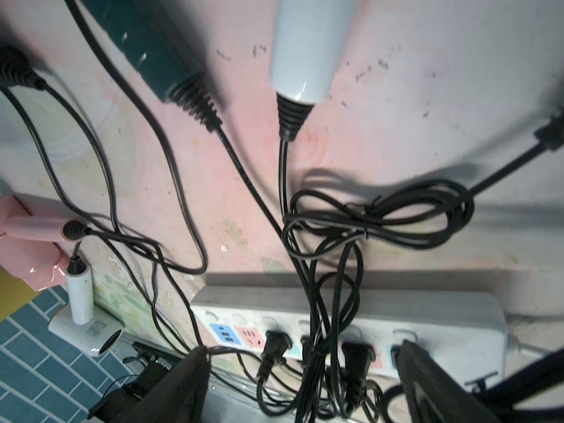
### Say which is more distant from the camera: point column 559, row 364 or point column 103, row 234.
point column 103, row 234

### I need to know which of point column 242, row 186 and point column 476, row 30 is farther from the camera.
point column 242, row 186

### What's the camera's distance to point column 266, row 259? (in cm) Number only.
23.8

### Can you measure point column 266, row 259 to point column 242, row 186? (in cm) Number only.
7.6

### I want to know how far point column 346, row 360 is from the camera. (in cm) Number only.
19.6

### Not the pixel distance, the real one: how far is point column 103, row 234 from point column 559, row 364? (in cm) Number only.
44.0

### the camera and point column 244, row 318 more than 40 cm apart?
no

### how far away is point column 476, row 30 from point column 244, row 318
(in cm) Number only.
26.5

